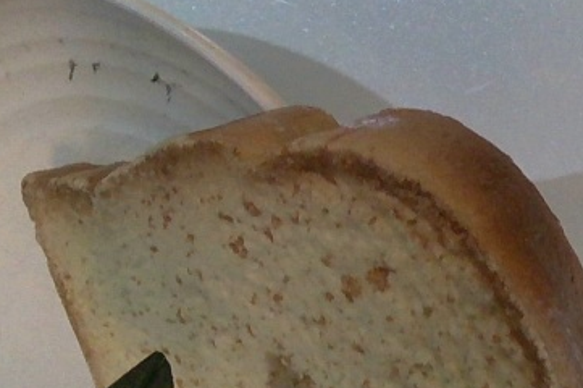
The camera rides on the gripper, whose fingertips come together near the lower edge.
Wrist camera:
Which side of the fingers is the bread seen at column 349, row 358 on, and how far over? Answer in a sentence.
To line the gripper up with the bread seen at column 349, row 358, it needs to move 1.3 cm left.
